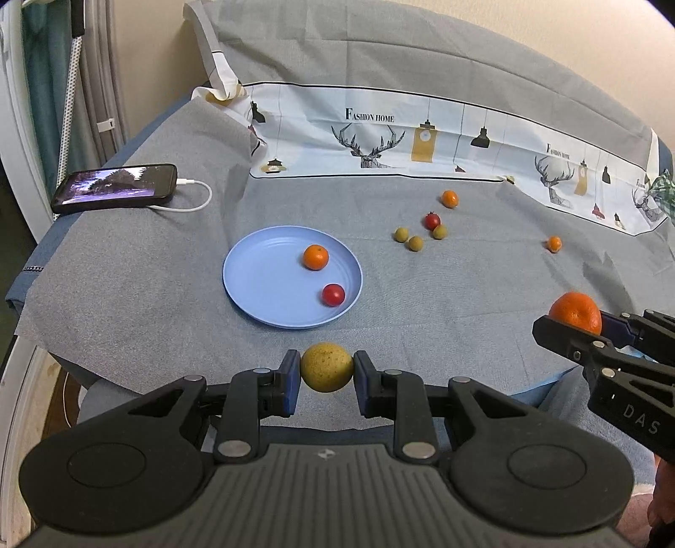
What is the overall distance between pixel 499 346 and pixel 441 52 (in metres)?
0.683

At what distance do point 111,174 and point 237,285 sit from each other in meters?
0.228

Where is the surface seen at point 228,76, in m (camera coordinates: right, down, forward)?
(-0.193, -0.391, 0.479)

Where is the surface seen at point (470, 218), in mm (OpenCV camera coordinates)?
(308, -141, 628)

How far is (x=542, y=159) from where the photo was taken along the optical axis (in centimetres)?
73.6

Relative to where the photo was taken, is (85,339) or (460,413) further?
(85,339)

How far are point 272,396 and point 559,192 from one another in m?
1.081

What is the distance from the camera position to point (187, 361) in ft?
0.903

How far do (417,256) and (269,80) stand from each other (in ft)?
1.706

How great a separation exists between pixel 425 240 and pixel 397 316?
0.197 m

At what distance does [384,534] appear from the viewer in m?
0.038

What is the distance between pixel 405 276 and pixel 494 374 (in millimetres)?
208

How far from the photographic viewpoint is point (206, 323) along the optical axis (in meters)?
0.330

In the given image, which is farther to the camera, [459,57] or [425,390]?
[459,57]

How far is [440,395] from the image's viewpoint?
94 millimetres

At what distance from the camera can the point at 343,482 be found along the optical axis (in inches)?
2.00

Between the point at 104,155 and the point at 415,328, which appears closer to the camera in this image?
the point at 415,328

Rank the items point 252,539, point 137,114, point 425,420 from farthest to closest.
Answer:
1. point 137,114
2. point 425,420
3. point 252,539

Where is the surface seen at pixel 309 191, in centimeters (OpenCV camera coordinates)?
(-4.2, -18.7, 62.5)

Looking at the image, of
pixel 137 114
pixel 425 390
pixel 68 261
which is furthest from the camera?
pixel 137 114

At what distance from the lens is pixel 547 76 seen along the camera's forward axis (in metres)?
0.594

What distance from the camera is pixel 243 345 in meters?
0.359

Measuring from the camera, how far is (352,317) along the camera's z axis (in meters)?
0.427
